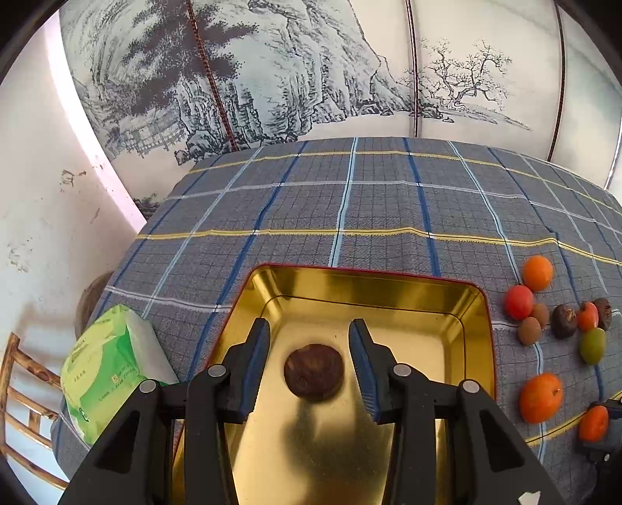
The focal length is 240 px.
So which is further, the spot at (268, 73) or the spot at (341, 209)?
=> The spot at (268, 73)
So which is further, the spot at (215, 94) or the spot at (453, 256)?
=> The spot at (215, 94)
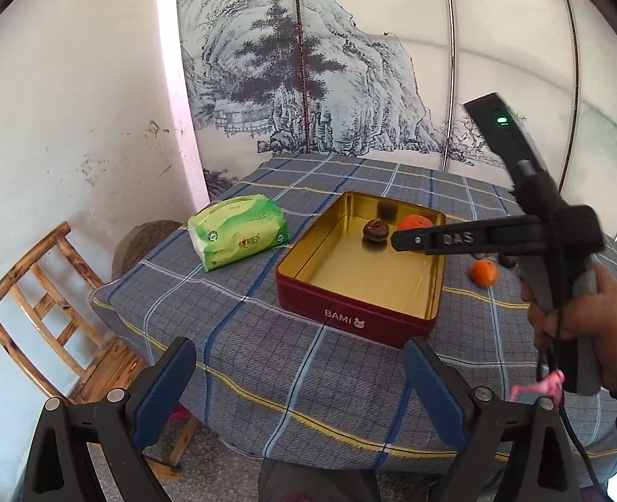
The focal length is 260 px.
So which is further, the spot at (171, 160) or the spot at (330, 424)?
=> The spot at (171, 160)
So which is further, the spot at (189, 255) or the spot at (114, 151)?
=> The spot at (114, 151)
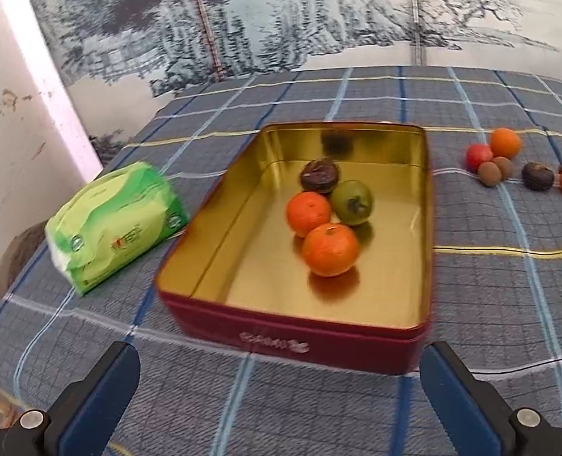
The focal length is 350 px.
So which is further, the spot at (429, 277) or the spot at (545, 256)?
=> The spot at (545, 256)
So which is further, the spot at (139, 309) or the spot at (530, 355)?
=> The spot at (139, 309)
